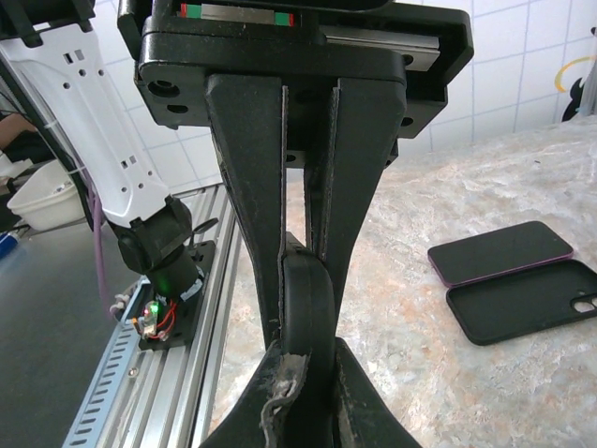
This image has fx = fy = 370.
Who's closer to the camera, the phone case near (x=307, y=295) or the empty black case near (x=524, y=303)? The phone case.
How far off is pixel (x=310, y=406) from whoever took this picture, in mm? Around 79 millimetres.
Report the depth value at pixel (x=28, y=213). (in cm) Around 77.9 centimetres.
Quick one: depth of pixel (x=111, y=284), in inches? Around 23.3 inches.
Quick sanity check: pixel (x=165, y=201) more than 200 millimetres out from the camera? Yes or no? Yes.
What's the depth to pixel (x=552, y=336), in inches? Around 13.3 inches.
